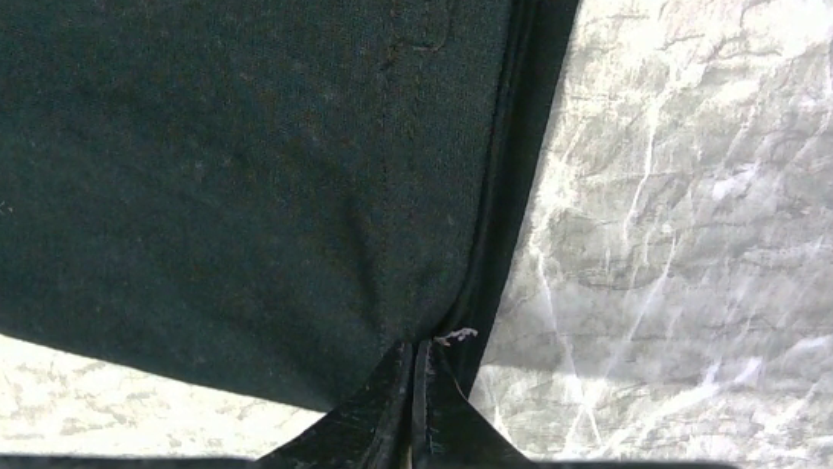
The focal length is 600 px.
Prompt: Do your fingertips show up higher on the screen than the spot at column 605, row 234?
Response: no

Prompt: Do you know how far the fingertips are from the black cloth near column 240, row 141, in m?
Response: 0.064

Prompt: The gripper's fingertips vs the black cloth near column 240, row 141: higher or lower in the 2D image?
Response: lower

